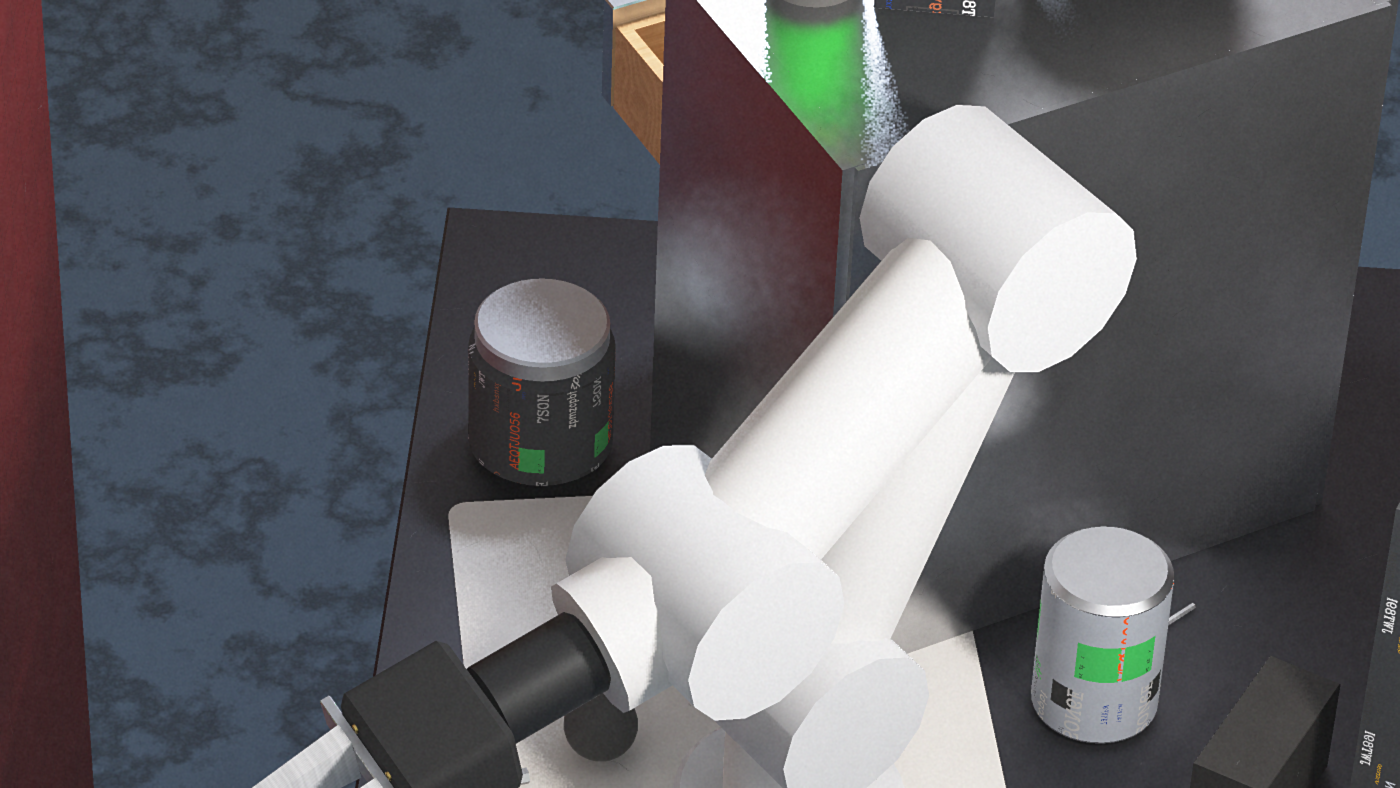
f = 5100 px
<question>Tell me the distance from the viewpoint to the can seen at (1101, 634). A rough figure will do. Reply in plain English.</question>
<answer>2.9 meters, roughly.</answer>
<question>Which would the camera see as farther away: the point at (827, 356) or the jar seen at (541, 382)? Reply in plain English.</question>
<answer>The farther one is the jar seen at (541, 382).</answer>
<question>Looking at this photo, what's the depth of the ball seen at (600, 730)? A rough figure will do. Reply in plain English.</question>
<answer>Looks like 2.9 meters.</answer>
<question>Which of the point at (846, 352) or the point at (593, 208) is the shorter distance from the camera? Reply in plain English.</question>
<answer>the point at (846, 352)</answer>
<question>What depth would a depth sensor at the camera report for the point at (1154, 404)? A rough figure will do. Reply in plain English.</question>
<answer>The camera is 3.0 meters from the point at (1154, 404).</answer>
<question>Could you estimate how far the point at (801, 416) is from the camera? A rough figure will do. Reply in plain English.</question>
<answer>It's roughly 2.6 meters from the lens.</answer>
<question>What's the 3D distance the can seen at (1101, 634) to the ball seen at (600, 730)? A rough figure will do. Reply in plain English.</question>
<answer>Close to 0.3 meters.</answer>
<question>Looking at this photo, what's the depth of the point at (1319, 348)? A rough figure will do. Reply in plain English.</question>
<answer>It's about 3.0 meters away.</answer>
